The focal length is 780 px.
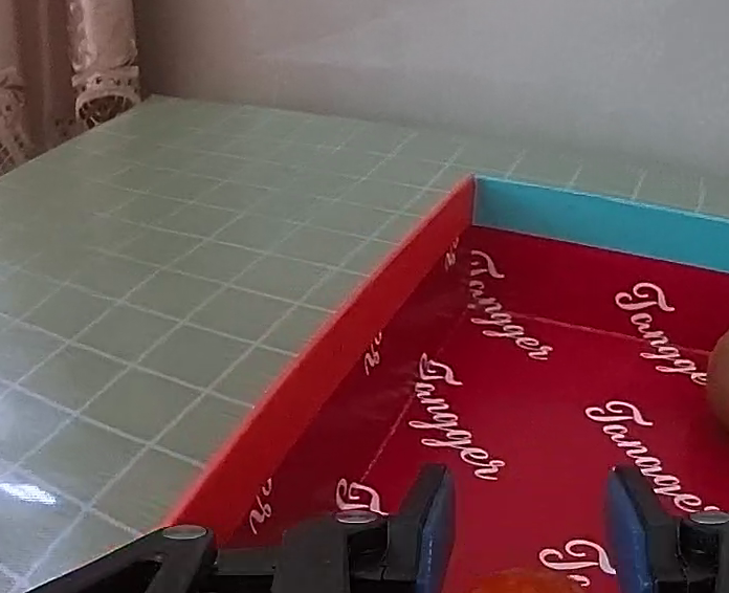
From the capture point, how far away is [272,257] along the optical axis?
36.2cm

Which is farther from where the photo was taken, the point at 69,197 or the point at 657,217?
the point at 69,197

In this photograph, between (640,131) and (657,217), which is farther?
(640,131)

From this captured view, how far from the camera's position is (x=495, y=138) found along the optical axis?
49.5cm

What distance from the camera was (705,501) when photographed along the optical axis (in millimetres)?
215

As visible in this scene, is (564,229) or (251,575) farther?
(564,229)

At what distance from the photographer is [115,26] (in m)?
0.593

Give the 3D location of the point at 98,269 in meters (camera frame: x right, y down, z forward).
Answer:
(-0.127, -0.012, 0.357)

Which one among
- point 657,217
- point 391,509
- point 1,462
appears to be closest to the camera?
point 391,509

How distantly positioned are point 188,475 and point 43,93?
0.485 m

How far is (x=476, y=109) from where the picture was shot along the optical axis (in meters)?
0.538

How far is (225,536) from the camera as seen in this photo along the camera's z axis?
165 millimetres

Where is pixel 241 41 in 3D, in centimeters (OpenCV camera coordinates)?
(-10.5, -20.3, 60.7)

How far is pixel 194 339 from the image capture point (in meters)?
0.305

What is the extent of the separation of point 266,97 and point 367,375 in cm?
43.5

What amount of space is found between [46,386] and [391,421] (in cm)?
13.4

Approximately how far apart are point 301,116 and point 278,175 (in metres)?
0.113

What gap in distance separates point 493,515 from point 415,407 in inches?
2.20

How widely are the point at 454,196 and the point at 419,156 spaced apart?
0.200 meters

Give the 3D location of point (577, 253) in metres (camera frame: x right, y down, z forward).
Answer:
(0.080, -0.017, 0.289)

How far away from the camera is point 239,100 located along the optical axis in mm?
632

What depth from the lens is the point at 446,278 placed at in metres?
0.285

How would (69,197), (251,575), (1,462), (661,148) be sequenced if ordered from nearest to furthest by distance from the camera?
(251,575)
(1,462)
(69,197)
(661,148)
